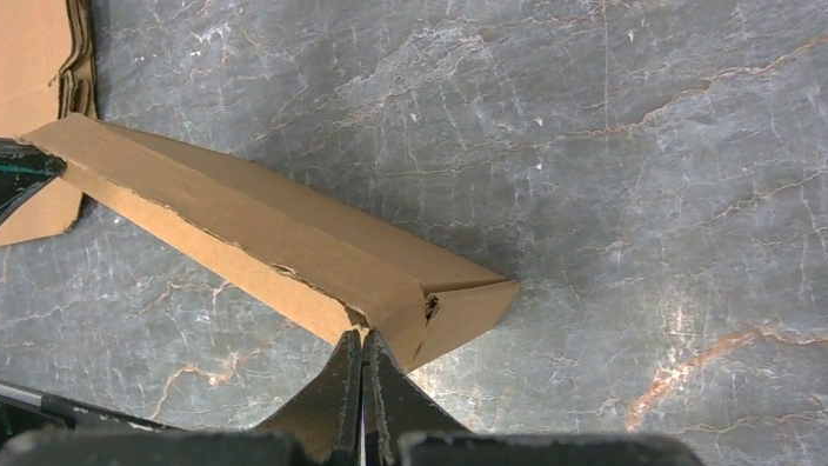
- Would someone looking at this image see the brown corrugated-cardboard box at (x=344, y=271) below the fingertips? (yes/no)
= No.
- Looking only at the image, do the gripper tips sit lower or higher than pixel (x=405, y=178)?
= Lower.
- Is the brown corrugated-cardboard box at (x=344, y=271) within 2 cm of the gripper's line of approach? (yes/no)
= Yes.
